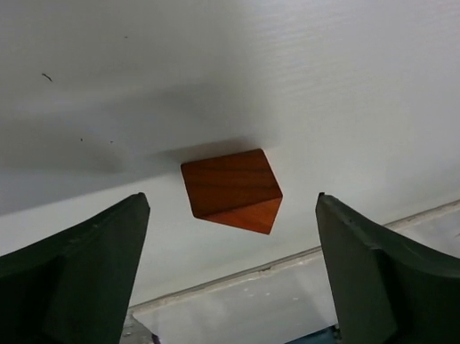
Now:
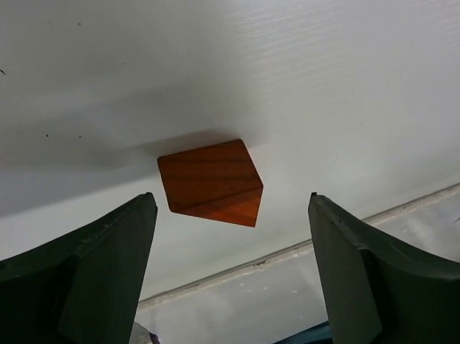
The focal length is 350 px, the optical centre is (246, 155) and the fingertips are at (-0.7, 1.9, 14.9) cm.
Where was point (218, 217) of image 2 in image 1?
[238, 224]
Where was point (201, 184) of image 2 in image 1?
[223, 192]
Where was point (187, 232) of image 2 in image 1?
[192, 237]
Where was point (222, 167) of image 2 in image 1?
[244, 176]
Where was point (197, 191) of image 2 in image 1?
[219, 199]
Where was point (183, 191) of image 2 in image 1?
[206, 198]
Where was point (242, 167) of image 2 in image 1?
[263, 176]
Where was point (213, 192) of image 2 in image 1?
[235, 200]
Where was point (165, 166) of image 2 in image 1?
[189, 173]
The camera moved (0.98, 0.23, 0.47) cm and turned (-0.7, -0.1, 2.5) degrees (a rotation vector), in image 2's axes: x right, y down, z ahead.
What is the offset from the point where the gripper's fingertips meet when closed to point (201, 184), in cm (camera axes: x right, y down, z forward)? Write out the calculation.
Same point in image 1: (223, 192)
Lens distortion: small
With the camera's turn undone = (223, 192) rotated by (0.7, 0.1, -2.5) degrees = (225, 189)
Disparity in x = 225 − 201 = 24 px
Pixels from centre = 225 − 246 = -21 px
Depth = (focal length × move right − pixels from centre × move ahead) / disparity = (350 × 0.98 − (-21) × 0.47) / 24 = (343 − (-9.87)) / 24 = 352.87 / 24 = 14.7 cm
Right of the camera = (x − centre x) × depth / focal length = (201 − 246) × 14.7 / 350 = -1.9 cm
Down from the camera = (y − centre y) × depth / focal length = (184 − 155) × 14.7 / 350 = 1.2 cm
Offset = (right, down, depth) − fingertips = (-1.9, 1.2, 14.7) − (-0.7, 1.9, 14.9) = (-1.2, -0.7, -0.2) cm
Would closing now pinch that exact spot? yes
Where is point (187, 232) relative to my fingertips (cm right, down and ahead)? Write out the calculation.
Same point in image 1: (192, 237)
Lens distortion: small
With the camera's turn undone = (192, 237) rotated by (0.7, 0.1, -2.5) degrees = (196, 235)
Disparity in x = 196 − 187 = 9 px, too small to triangulate
Depth ≈ 22.8 cm
Right of the camera = (x − centre x) × depth / focal length = (187 − 246) × 22.8 / 350 = -3.8 cm
Down from the camera = (y − centre y) × depth / focal length = (232 − 155) × 22.8 / 350 = 5.0 cm
Offset = (right, down, depth) − fingertips = (-3.8, 5.0, 22.8) − (-0.7, 1.9, 14.9) = (-3.1, 3.1, 7.9) cm
Would closing now pinch that exact spot? no
